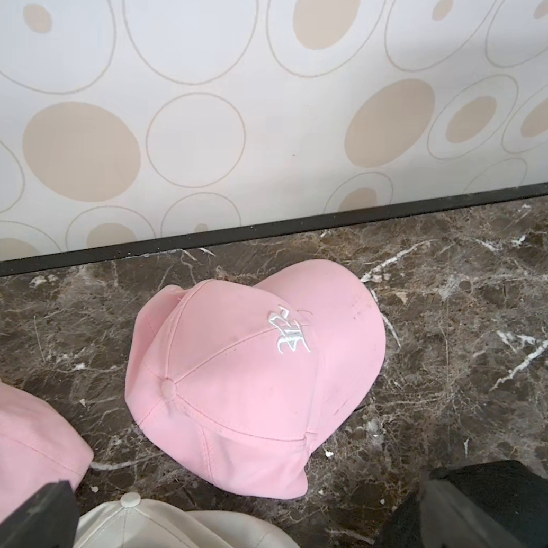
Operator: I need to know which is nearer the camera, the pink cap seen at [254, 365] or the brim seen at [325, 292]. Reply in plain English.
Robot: The closer one is the pink cap.
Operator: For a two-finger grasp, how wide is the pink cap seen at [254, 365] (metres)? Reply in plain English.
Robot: The pink cap seen at [254, 365]: about 0.215 m.
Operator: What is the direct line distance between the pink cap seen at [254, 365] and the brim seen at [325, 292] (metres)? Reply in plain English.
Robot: I get 0.128 m.
